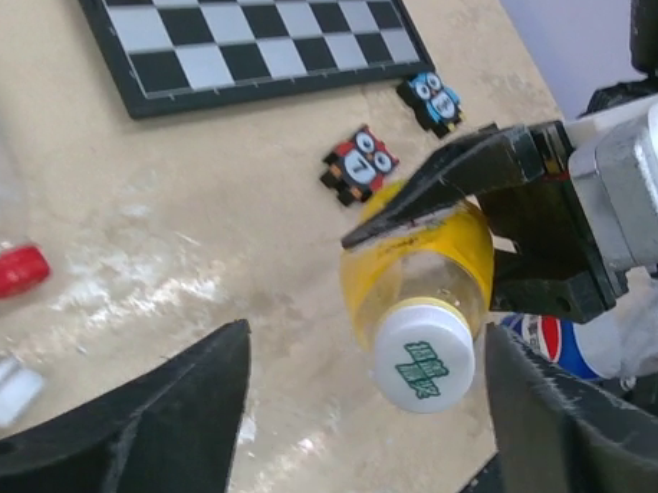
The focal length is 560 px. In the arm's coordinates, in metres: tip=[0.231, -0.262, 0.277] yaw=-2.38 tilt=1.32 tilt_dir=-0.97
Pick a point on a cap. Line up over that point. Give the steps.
Cap: at (423, 341)
Where the gripper would land: (153, 428)
Gap right in the picture ≈ 0.024 m
Gap up in the picture ≈ 0.003 m
Picture right, in the arm's axes = (cos(yaw), sin(yaw)) = (cos(-2.38), sin(-2.38)) = (-0.724, -0.690)
Picture up, in the arm's axes = (-sin(yaw), cos(yaw)) = (0.690, -0.724)
Move = gap right × picture right + gap up × picture up = 0.024 × (-0.724, -0.690) + 0.003 × (0.690, -0.724) = (-0.015, -0.019) m
Target = tip + move = (0.231, -0.262) + (-0.015, -0.019) = (0.216, -0.281) m
Length of the move = √((-0.015)² + (-0.019)²) = 0.024 m
Lined up to begin with (within 0.02 m)? 0.024 ≥ 0.02, so no
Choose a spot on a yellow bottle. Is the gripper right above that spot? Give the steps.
Yellow bottle: at (417, 286)
Where the gripper would land: (153, 428)
Gap right in the picture ≈ 0.032 m
Gap up in the picture ≈ 0.026 m
Picture right, in the arm's axes = (cos(yaw), sin(yaw)) = (cos(-2.38), sin(-2.38)) = (-0.724, -0.690)
Picture up, in the arm's axes = (-sin(yaw), cos(yaw)) = (0.690, -0.724)
Move = gap right × picture right + gap up × picture up = 0.032 × (-0.724, -0.690) + 0.026 × (0.690, -0.724) = (-0.005, -0.041) m
Target = tip + move = (0.231, -0.262) + (-0.005, -0.041) = (0.226, -0.303) m
Length of the move = √((-0.005)² + (-0.041)²) = 0.041 m
Lined up (within 0.02 m)? 0.041 ≥ 0.02, so no
